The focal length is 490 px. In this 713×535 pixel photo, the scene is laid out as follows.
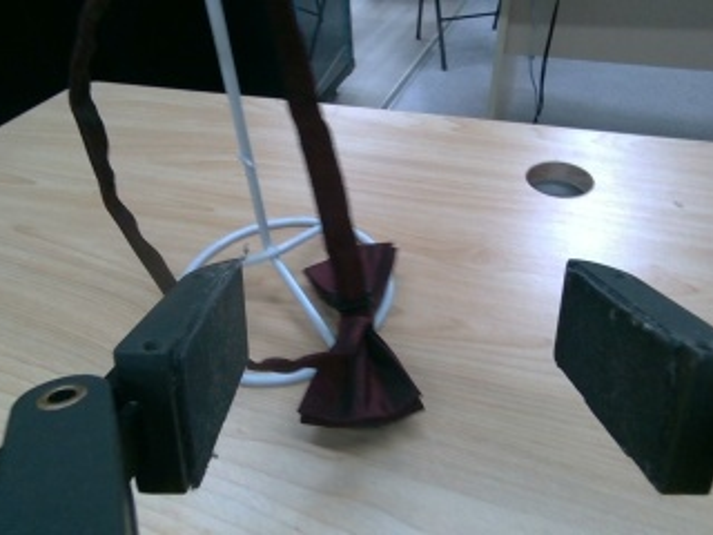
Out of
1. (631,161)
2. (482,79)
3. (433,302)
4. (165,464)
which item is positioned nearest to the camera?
(165,464)

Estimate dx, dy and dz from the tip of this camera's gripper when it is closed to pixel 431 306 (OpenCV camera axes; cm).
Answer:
(3.3, 1.6, 17.1)

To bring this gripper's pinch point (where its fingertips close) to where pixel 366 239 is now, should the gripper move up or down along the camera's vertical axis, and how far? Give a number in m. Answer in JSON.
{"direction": "up", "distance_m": 0.025}

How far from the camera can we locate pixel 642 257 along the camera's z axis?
0.30 metres

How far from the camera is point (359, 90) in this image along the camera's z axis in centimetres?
208.1

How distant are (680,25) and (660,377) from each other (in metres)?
1.53

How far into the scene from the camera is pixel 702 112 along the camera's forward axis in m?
1.67

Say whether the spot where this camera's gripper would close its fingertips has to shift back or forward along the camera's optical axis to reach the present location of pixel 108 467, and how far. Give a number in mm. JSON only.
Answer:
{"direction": "back", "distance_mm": 60}

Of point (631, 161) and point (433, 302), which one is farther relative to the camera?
point (631, 161)

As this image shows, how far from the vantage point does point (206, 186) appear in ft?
1.30

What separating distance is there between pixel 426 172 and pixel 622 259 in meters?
0.16

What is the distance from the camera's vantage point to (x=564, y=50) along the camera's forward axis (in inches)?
52.48

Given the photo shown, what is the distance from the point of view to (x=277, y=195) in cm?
37.9

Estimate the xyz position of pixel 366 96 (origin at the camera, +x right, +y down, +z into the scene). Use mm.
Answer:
(43, -715, 2027)

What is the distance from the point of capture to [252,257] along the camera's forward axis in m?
0.29

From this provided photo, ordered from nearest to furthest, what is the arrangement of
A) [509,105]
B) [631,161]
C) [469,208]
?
[469,208], [631,161], [509,105]

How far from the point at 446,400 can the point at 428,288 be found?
0.251 ft

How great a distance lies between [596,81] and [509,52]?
0.74m

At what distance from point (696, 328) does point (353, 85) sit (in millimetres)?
2194

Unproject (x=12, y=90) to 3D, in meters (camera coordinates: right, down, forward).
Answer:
(-0.650, -0.335, 0.919)

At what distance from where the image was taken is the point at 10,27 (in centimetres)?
89.6

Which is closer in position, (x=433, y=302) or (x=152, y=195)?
(x=433, y=302)

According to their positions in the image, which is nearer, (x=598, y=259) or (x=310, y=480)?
(x=310, y=480)

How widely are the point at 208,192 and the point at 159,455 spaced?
13.41 inches

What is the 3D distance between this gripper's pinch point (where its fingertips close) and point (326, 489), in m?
0.14

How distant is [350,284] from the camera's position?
0.705 ft

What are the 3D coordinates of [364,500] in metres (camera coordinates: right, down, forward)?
(0.003, 0.100, 0.208)
